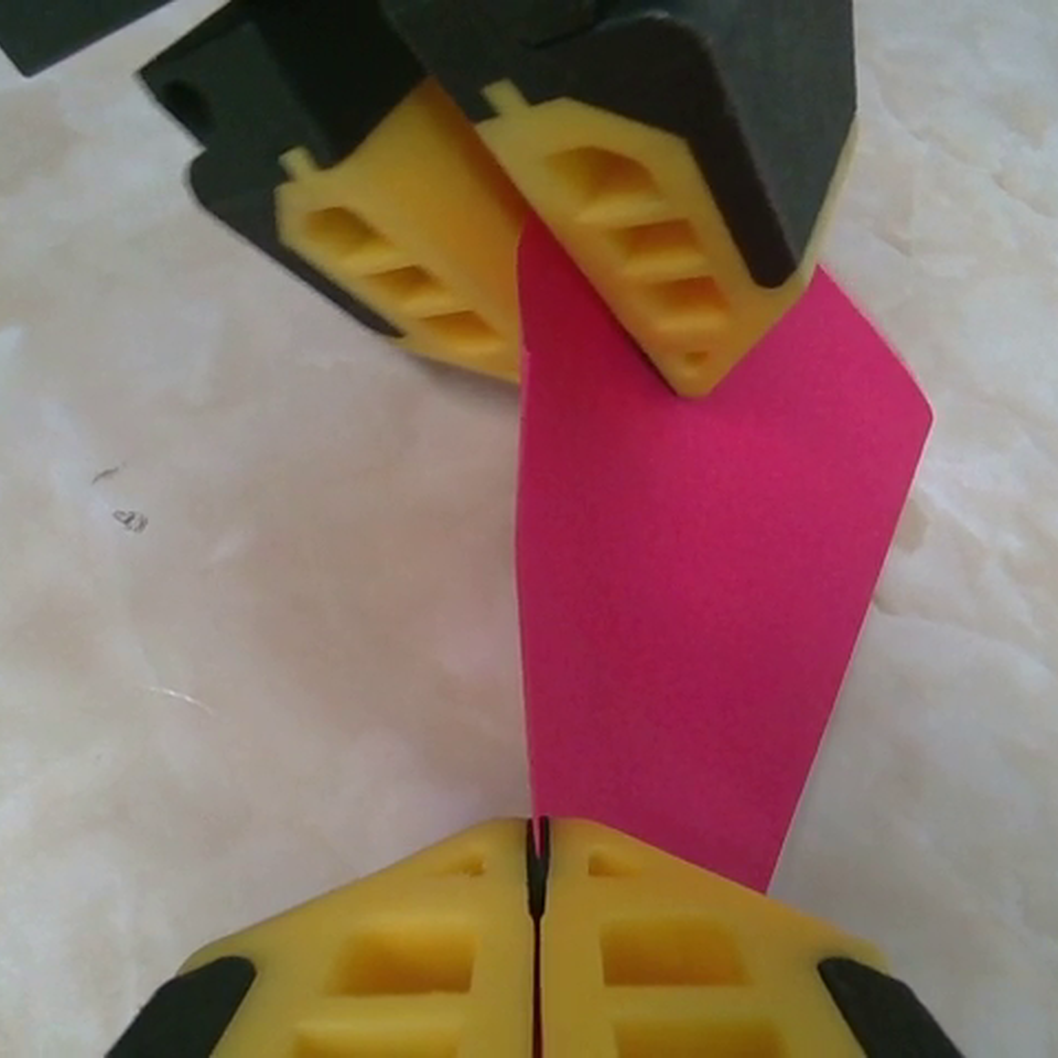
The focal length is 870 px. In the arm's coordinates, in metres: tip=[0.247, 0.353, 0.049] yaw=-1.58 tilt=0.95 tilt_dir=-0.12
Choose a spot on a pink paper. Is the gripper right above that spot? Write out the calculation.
Pink paper: pixel (704, 538)
Spot straight below the gripper: (501, 902)
Gap right in the image ≈ 0.031 m
Gap up in the image ≈ 0.055 m
Image right, in the arm's axes = (cos(yaw), sin(yaw)) = (cos(-1.58), sin(-1.58)) = (-0.009, -1.000)
Image up, in the arm's axes = (-sin(yaw), cos(yaw)) = (1.000, -0.009)
Move = gap right * image right + gap up * image up = 0.031 * (-0.009, -1.000) + 0.055 * (1.000, -0.009) = (0.055, -0.031) m
New position = tip + move = (0.247, 0.353) + (0.055, -0.031) = (0.302, 0.322) m
Distance to move = sqrt(0.055^2 + (-0.031)^2) = 0.063 m
Lined up (within 0.02 m)? 0.063 >= 0.02, so no
